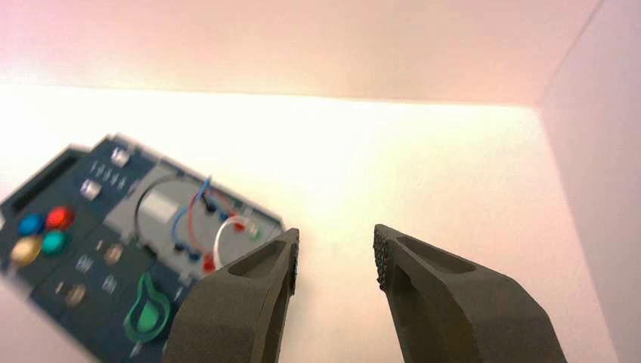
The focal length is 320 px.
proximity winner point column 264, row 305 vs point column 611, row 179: point column 264, row 305
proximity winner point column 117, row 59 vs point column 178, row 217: point column 178, row 217
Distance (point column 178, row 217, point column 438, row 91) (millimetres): 460
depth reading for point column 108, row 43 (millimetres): 550
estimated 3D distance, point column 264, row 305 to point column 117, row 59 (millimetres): 660
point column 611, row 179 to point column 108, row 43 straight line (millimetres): 781
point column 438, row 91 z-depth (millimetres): 554
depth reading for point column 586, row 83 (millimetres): 449
